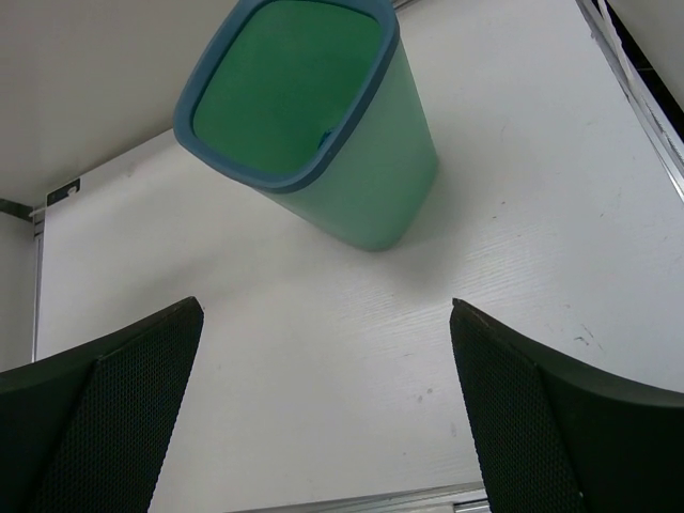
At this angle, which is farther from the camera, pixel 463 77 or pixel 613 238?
pixel 463 77

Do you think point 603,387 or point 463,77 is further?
point 463,77

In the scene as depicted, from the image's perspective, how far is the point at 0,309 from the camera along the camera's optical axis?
88.4cm

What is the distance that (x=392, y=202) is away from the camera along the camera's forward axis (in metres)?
0.495

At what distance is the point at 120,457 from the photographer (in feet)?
0.322

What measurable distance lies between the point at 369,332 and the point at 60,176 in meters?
0.805

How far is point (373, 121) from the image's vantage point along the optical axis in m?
0.375

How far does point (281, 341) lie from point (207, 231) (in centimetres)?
25.1

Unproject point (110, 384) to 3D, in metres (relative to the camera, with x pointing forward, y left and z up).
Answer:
(0.094, 0.052, -0.027)

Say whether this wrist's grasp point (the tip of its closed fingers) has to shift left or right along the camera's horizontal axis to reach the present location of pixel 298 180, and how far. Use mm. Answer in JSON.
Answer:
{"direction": "left", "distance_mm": 31}

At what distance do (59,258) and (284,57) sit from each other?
2.333ft

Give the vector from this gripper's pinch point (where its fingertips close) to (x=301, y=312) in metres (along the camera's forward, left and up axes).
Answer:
(0.467, 0.053, -0.056)

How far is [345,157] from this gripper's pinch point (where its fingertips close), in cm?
24.5

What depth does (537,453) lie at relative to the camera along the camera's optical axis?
0.271ft

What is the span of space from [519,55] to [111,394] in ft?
2.147

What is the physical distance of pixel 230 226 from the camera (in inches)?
28.08

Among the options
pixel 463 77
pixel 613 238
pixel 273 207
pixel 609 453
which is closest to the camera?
pixel 609 453

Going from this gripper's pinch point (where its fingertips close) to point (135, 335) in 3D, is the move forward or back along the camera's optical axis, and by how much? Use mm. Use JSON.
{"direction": "back", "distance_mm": 41}

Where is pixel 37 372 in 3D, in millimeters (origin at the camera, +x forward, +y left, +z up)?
(84, 62, -22)

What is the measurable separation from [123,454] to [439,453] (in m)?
0.466

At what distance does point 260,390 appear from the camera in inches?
24.12

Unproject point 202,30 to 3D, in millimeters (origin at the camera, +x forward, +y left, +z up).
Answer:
(678, 229, 380)

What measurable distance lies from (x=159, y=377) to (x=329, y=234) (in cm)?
51.9

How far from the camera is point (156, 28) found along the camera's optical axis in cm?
65.6

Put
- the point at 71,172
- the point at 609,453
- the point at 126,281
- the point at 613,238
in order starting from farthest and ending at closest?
1. the point at 71,172
2. the point at 126,281
3. the point at 613,238
4. the point at 609,453

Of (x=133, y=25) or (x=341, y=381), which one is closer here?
(x=341, y=381)

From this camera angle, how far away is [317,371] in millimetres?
583
